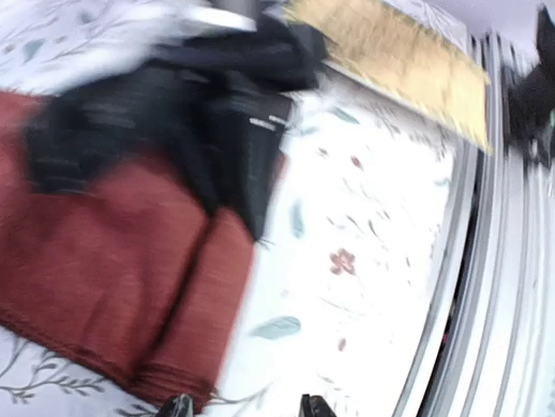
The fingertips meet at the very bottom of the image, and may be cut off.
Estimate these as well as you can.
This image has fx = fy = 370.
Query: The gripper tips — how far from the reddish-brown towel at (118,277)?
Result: 10.2 centimetres
